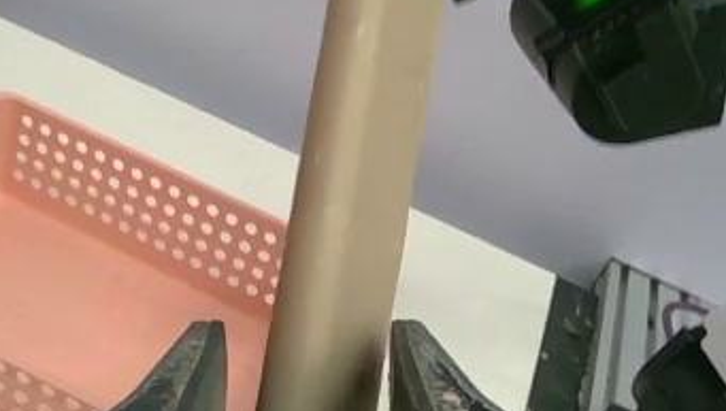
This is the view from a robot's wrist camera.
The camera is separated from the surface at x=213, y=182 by seven hundred eighty-one millimetres.
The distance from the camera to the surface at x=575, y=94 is three hundred forty-four millimetres.
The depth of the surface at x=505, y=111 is eight hundred forty-six millimetres.
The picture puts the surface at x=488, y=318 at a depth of seven hundred fifty-six millimetres.
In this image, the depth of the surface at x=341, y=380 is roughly one hundred thirty-eight millimetres.
